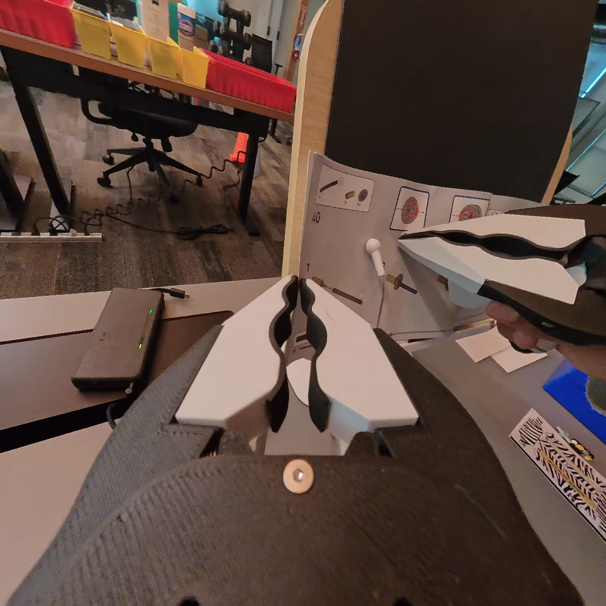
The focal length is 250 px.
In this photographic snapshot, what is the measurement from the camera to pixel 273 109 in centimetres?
121.8

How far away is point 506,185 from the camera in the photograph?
23.6 cm

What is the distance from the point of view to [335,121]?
5.61 inches

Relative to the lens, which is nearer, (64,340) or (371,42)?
(371,42)

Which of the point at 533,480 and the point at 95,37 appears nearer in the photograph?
the point at 533,480

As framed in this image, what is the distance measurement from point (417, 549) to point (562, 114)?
0.385m

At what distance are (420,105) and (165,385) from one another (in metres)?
0.210

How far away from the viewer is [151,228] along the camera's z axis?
1531 millimetres

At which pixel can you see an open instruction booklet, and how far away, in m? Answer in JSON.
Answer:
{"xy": [347, 242], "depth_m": 0.169}

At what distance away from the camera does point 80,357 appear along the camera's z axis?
0.272 meters

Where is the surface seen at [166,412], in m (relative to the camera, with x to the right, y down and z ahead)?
(-0.035, 0.028, 0.066)

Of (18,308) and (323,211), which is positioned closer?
(323,211)

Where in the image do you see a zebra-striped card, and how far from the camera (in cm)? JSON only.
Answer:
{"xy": [564, 459], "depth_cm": 37.6}

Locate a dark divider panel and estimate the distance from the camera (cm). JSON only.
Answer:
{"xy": [442, 92], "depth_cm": 17.0}

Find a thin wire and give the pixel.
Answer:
(383,294)

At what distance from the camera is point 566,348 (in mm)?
186

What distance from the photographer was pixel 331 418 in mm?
72

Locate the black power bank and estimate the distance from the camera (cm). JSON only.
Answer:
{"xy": [118, 337], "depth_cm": 27.8}

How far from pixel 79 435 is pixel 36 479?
36mm

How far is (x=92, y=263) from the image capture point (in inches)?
48.19

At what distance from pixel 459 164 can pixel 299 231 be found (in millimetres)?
148

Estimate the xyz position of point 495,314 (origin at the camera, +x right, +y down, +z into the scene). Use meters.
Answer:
(0.138, 0.008, 0.182)
